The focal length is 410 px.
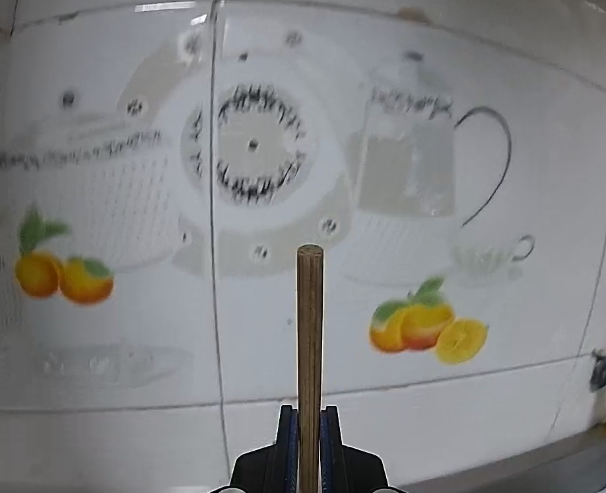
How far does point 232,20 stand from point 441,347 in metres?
0.257

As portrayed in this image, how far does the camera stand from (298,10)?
0.680ft

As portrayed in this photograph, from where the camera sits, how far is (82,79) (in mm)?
190

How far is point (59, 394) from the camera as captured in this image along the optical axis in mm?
226

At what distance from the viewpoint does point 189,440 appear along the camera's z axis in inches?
10.04

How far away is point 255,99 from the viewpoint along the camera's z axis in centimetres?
21.5

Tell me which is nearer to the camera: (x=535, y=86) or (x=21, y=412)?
(x=21, y=412)

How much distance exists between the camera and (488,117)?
245 millimetres

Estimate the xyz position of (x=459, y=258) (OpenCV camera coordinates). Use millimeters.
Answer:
(106, 6, 265)

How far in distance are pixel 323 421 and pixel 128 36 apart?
0.215 meters

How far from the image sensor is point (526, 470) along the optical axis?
1.031 ft

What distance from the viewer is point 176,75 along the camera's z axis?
203 millimetres

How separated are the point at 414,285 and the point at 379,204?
60mm

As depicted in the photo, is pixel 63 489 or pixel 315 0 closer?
pixel 315 0

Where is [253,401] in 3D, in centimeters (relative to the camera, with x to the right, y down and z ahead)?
(-3.4, 10.3, 25.8)

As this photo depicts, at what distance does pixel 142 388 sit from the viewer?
0.239m

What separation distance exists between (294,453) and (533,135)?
0.892 ft

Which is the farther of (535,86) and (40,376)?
(535,86)

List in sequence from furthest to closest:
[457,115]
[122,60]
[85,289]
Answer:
[457,115], [85,289], [122,60]

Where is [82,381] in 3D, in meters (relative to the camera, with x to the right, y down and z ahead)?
(-0.146, 0.083, 0.228)

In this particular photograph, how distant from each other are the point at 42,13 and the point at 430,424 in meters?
0.402

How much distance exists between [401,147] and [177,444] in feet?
0.818

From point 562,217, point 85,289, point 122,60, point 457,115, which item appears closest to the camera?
point 122,60
